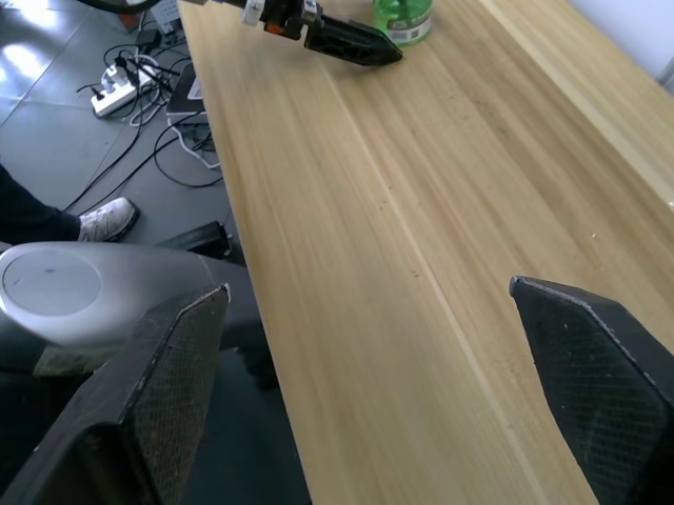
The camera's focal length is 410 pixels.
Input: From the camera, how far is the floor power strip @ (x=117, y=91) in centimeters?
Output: about 120.7 centimetres
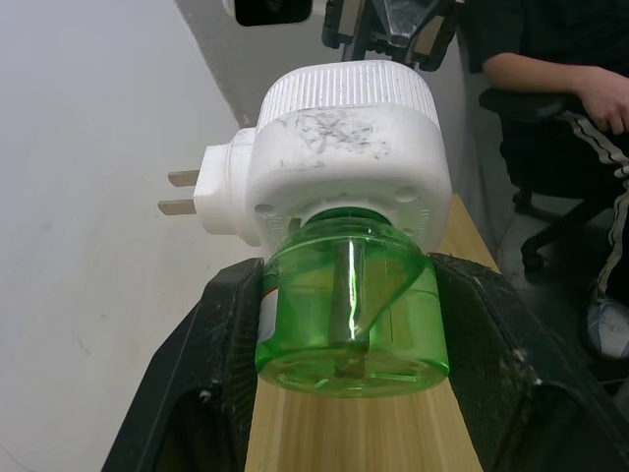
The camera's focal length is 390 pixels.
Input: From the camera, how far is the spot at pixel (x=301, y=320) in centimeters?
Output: about 7.2 centimetres
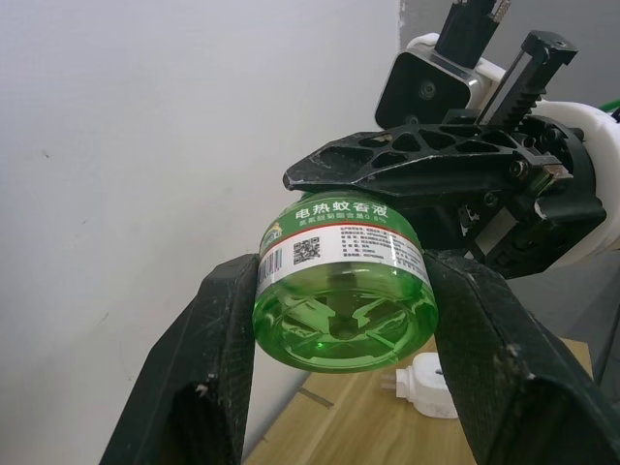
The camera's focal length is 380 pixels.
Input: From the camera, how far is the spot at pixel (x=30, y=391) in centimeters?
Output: about 19.7 centimetres
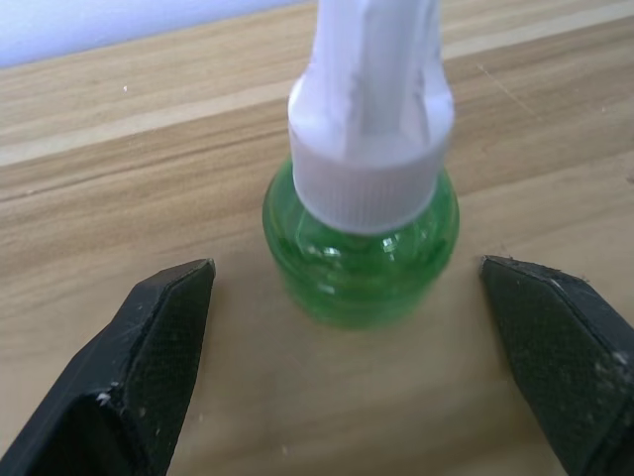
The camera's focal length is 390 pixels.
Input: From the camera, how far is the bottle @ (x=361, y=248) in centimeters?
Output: about 7.5 centimetres
